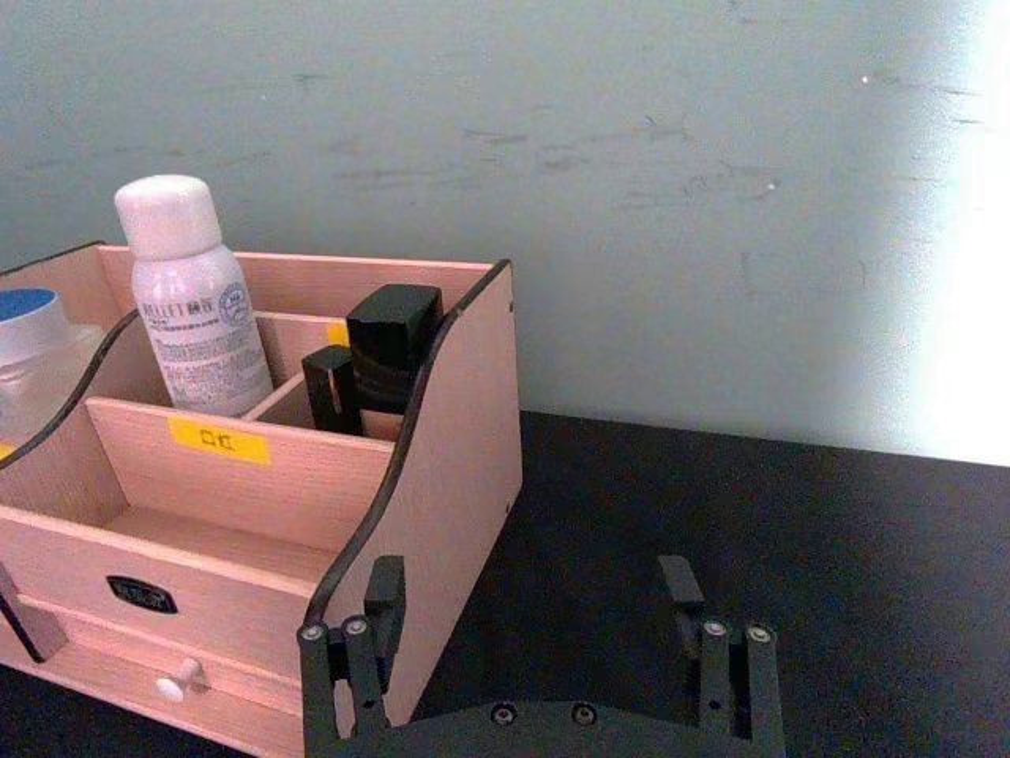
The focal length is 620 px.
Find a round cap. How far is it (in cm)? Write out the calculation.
Position in the image: (169, 218)
Edges: (123, 229), (214, 204)
Size in pixels = sqrt((214 - 123)**2 + (229 - 204)**2) = 94 px
Real size ~ 3.6 cm
Depth = focal length * real size / size in pixels = 620 * 3.6 / 94 = 23.7 cm
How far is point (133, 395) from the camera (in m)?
0.297
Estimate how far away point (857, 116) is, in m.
0.309
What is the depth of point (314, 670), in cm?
12.5
